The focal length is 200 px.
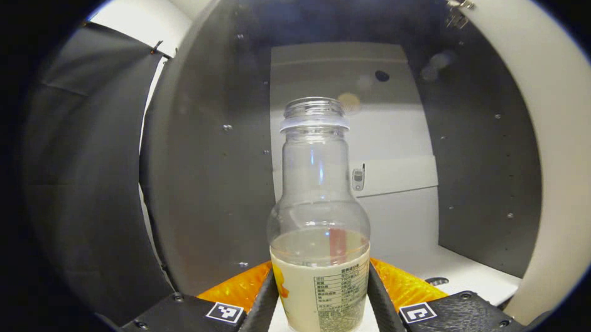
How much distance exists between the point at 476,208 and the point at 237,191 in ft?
1.117

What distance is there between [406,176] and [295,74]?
33.2 cm

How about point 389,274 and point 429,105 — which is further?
point 429,105

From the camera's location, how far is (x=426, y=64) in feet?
0.967

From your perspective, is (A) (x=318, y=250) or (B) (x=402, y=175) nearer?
(A) (x=318, y=250)

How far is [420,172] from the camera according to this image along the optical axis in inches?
12.82

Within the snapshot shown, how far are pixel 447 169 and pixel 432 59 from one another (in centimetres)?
24.7

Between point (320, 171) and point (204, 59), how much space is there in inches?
6.56

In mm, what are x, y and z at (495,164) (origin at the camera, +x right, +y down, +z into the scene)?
(259, -7, 166)

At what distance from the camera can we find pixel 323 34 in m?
0.376

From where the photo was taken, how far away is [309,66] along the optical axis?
1.323 ft

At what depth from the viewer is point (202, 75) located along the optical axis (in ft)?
0.512

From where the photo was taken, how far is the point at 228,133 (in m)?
0.213

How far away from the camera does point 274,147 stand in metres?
0.373

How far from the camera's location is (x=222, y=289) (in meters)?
0.096

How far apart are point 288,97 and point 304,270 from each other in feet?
1.228

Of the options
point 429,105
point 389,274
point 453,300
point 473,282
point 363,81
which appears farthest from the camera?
point 363,81

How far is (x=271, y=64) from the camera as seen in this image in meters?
0.417

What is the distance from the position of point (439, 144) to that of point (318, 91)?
10.62 inches

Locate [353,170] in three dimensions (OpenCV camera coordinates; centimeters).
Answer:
(10.2, 0.9, 34.4)

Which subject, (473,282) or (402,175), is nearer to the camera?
(473,282)

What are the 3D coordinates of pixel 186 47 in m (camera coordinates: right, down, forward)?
(-0.098, -0.112, 0.122)

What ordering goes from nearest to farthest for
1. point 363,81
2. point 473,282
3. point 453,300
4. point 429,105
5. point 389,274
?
1. point 453,300
2. point 389,274
3. point 473,282
4. point 429,105
5. point 363,81
